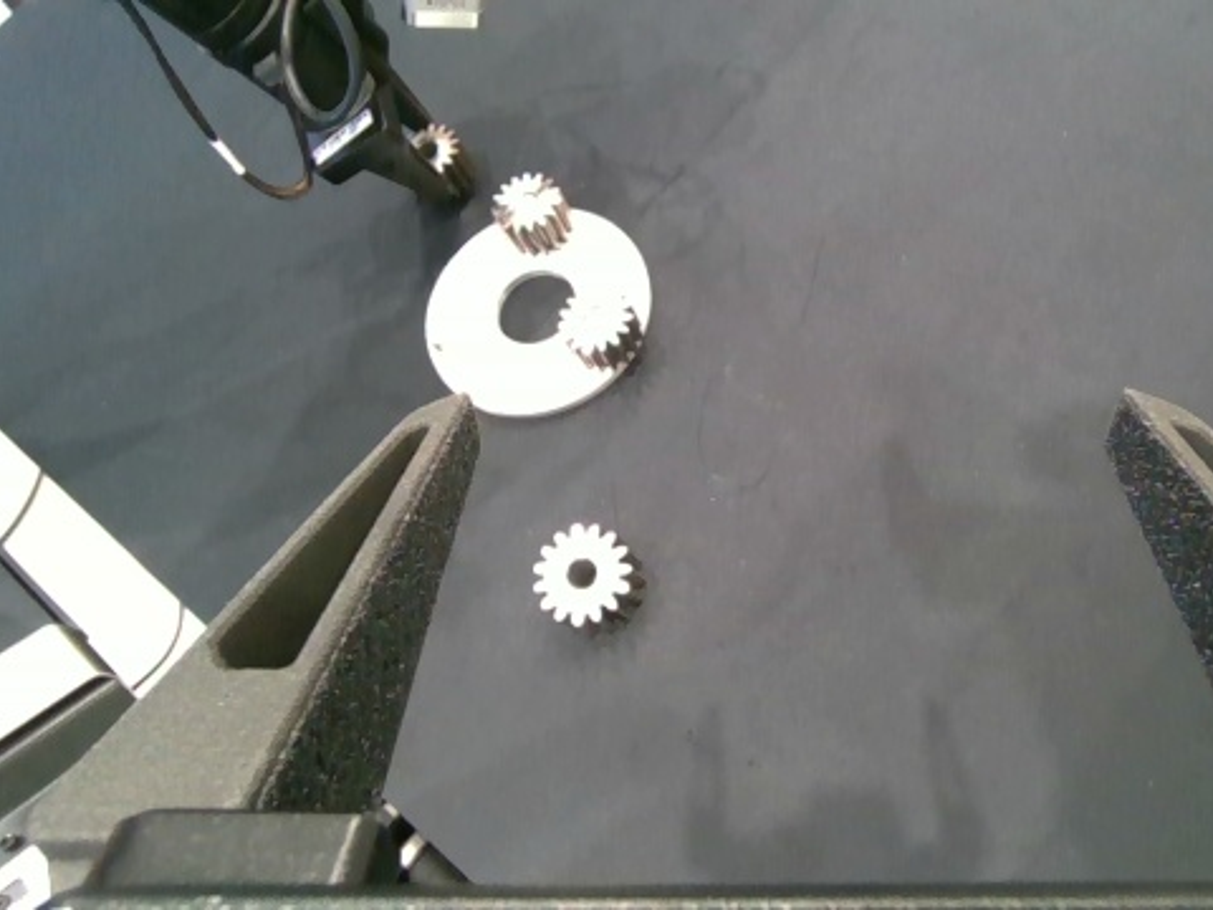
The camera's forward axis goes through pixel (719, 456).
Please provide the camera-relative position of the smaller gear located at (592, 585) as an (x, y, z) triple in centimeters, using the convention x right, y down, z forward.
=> (-6.2, 6.3, 40.1)
